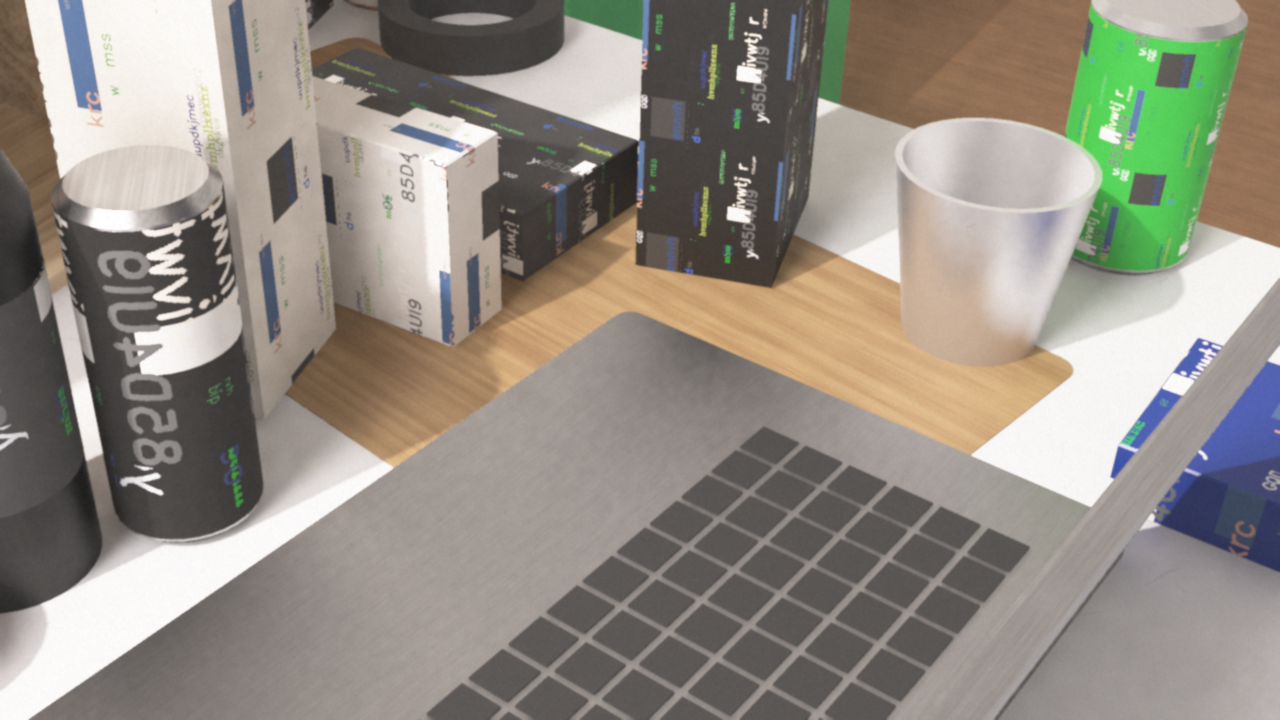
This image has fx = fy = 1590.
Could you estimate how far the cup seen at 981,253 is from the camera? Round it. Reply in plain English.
Maybe 63cm.
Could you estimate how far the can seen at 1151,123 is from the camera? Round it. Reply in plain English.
Maybe 69cm.
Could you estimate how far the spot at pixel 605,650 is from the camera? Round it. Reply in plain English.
Maybe 51cm.
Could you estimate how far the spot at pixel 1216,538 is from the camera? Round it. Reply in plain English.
Maybe 58cm.
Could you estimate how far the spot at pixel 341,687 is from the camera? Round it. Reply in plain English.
Maybe 49cm.
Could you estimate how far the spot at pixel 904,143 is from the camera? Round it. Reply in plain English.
Maybe 66cm.
